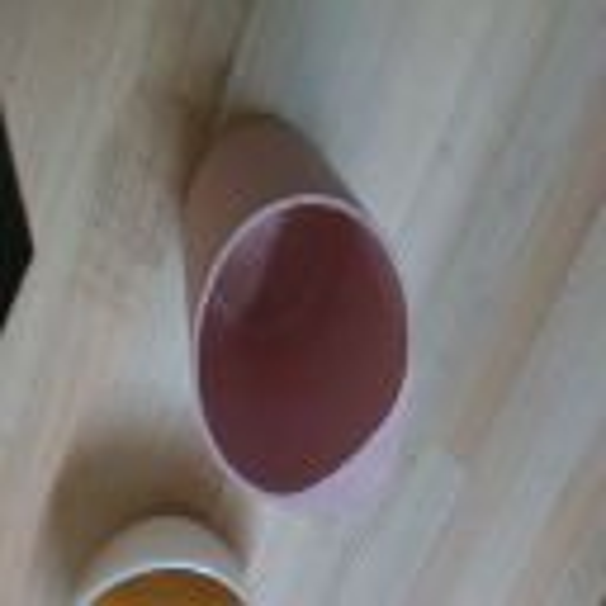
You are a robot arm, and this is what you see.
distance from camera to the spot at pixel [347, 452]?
0.217m
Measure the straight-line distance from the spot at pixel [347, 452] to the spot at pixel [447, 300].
0.120m
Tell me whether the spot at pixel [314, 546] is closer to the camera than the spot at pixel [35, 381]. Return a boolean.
false
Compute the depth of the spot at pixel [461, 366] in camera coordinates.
0.319m
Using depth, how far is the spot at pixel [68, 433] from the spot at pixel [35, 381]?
0.026m
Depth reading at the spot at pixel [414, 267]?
0.304m
